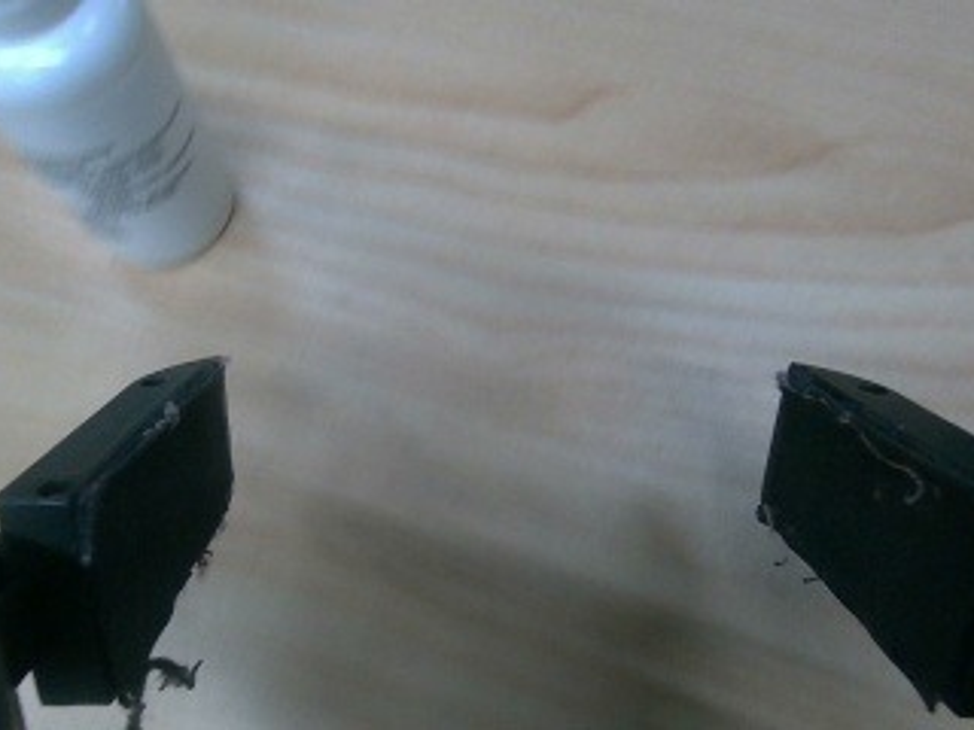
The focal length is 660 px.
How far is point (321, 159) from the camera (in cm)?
14.9
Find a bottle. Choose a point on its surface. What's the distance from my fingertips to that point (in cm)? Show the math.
Where the fingertips would meet: at (483, 403), depth ≈ 11.2 cm
Bottle: at (92, 123), depth ≈ 10.3 cm
Ahead = object depth - fingertip depth = 10.3 - 11.2 = -0.9 cm
Right of the fingertips ≈ -6.2 cm
Down from the fingertips ≈ -4.4 cm
Distance = √(ahead² + right² + down²) = √((-0.9)² + (-6.2)² + (-4.4)²) = 7.7 cm
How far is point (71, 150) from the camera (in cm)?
10.6
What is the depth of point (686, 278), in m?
0.14
